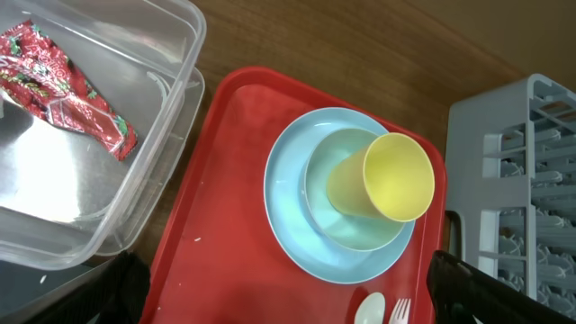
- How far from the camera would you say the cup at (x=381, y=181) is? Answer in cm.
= 26.1
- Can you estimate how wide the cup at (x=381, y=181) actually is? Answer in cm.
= 9.2
